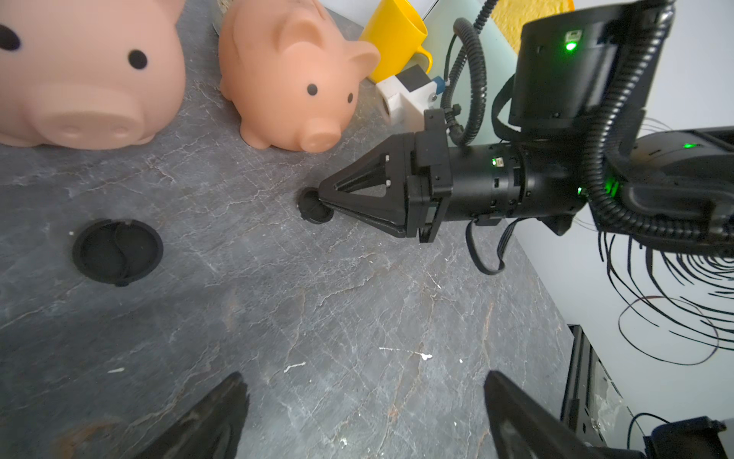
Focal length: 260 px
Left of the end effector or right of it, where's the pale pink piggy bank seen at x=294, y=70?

From what I can see, left.

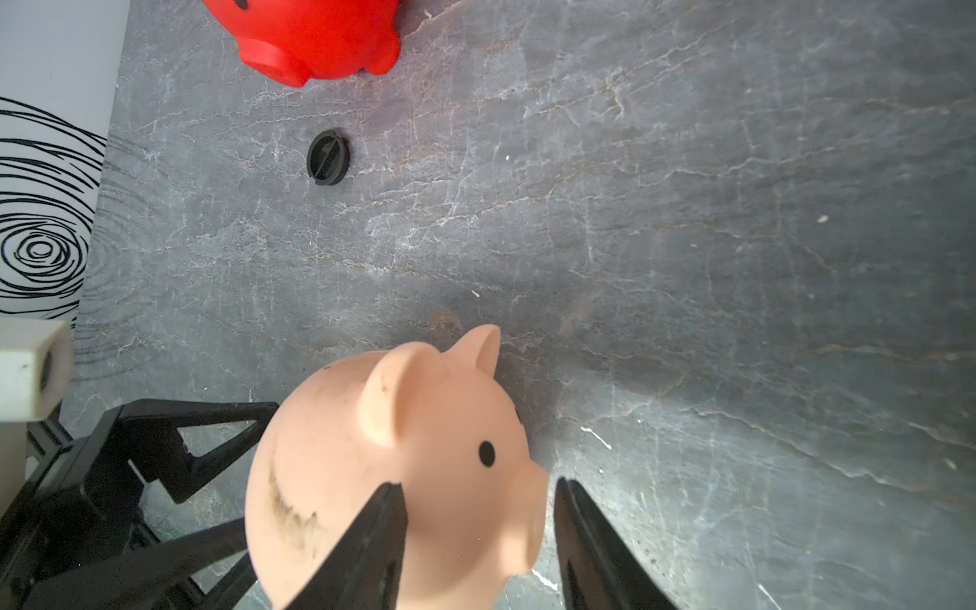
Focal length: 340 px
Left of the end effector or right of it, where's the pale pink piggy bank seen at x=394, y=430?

From what I can see, left.

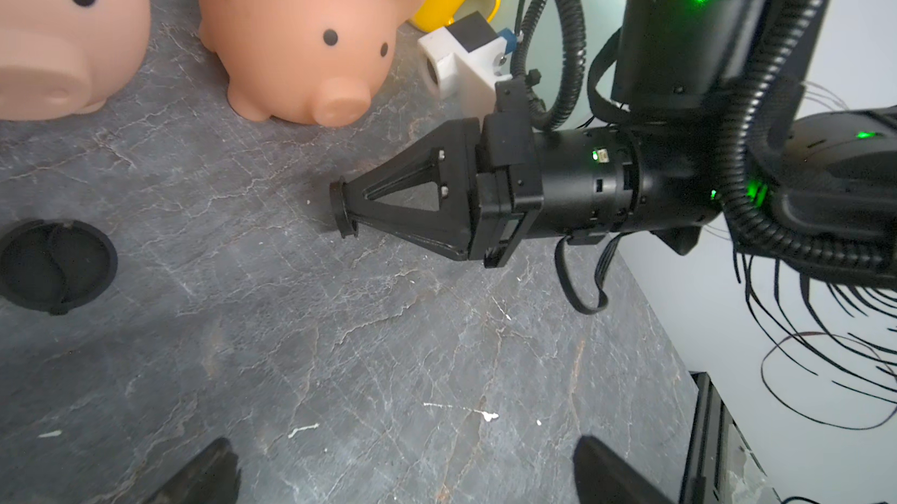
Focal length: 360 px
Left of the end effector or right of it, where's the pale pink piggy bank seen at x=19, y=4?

From what I can see, left.

